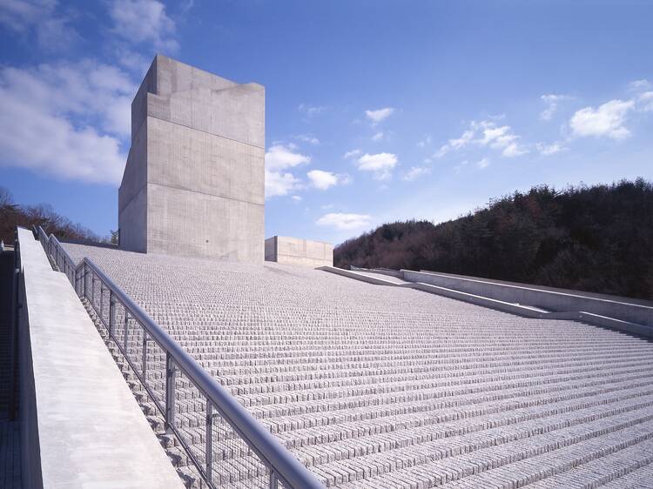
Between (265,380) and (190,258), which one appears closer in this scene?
(265,380)

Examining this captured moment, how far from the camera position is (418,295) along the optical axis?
1506cm

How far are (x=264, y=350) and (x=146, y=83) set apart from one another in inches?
711

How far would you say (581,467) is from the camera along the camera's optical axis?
3.79 meters

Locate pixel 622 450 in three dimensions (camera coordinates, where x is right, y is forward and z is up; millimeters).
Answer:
(2834, 4305, -1969)

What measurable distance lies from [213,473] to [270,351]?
3.50 m

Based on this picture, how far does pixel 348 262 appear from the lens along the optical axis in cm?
5581

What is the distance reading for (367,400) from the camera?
458cm

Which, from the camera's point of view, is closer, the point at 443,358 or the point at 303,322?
the point at 443,358

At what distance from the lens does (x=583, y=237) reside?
27.7 m

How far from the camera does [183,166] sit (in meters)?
19.3

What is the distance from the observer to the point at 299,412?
4184 millimetres

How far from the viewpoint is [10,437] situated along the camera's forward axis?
8578mm

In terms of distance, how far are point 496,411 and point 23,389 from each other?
5.77 meters

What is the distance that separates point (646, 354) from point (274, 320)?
7.69 m

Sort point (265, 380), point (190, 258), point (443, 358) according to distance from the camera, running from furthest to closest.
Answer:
1. point (190, 258)
2. point (443, 358)
3. point (265, 380)

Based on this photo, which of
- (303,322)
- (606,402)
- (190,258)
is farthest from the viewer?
(190,258)

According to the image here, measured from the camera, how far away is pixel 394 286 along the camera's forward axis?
56.4 ft

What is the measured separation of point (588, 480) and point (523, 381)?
8.83 feet

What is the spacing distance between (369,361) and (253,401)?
231cm

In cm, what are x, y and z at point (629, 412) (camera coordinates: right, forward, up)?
(368, 548, -205)

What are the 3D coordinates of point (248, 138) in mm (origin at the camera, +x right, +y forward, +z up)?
(-3742, 21625, 5081)

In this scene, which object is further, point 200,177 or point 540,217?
point 540,217
